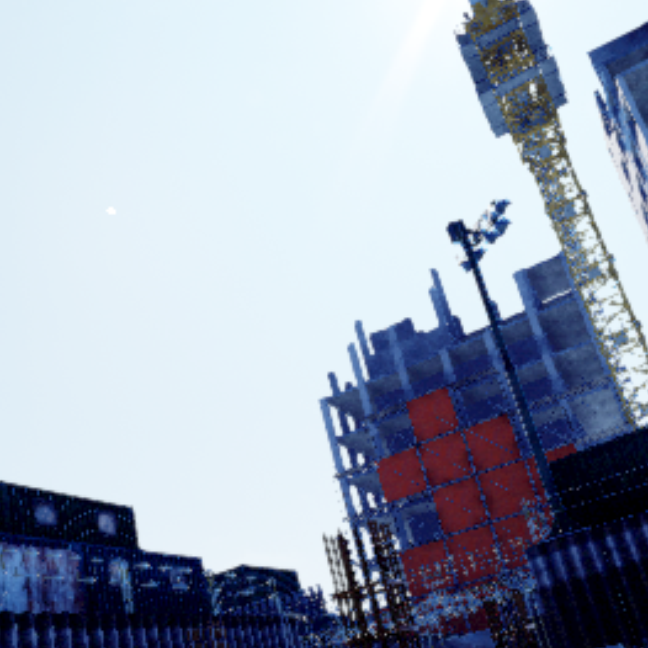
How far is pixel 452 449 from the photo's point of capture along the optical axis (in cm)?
6377

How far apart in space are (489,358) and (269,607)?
1553 inches

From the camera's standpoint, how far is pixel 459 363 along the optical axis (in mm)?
72446

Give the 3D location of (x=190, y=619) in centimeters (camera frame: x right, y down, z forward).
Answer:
(-355, 796, 1997)

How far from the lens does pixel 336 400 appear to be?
73.4m

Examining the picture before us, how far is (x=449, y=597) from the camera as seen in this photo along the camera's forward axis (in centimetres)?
3026

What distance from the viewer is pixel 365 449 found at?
248 ft

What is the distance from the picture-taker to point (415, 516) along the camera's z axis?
228 feet

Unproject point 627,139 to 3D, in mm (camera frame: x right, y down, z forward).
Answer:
(18099, -10546, 49698)

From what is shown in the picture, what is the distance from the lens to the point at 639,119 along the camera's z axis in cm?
4302

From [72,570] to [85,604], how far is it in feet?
3.20

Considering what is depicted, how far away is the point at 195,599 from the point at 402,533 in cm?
4287

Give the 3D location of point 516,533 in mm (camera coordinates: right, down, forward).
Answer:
(14743, 16486, 59309)

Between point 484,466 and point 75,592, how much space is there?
153 feet

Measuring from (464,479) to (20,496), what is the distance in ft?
149

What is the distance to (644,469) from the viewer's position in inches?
920

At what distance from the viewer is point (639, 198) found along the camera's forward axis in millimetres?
55174

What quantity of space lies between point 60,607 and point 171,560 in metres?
5.49
